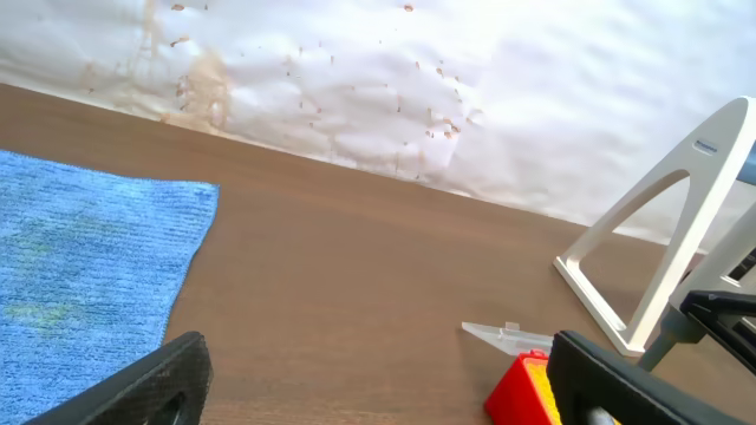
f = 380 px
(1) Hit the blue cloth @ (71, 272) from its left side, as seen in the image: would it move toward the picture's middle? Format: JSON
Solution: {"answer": "yes"}
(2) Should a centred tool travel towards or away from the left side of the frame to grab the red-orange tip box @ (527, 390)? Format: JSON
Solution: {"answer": "away from"}
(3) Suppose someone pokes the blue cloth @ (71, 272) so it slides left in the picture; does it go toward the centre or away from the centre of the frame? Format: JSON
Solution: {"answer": "away from the centre"}
